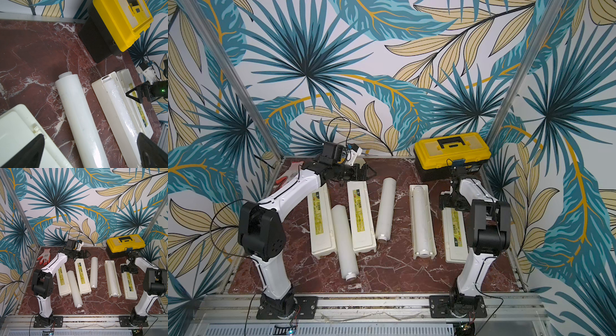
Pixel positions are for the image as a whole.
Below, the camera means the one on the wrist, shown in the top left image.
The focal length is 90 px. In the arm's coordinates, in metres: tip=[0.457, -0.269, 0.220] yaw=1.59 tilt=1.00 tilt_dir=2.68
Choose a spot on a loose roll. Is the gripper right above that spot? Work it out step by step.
Loose roll: at (84, 119)
Where the gripper would land: (45, 128)
Gap right in the picture: about 0.077 m
Gap up in the picture: about 0.021 m
Picture right, in the arm's axes = (cos(yaw), sin(yaw)) = (cos(1.59), sin(1.59)) = (-0.019, 1.000)
Picture up, in the arm's axes = (-sin(yaw), cos(yaw)) = (-1.000, -0.019)
Move = gap right * picture right + gap up * picture up = 0.077 * (-0.019, 1.000) + 0.021 * (-1.000, -0.019) = (-0.022, 0.077) m
Goal = tip + move = (0.457, -0.269) + (-0.022, 0.077) = (0.435, -0.192) m
Distance to move = sqrt((-0.022)^2 + 0.077^2) = 0.080 m
Lined up (within 0.02 m)? 0.080 >= 0.02, so no
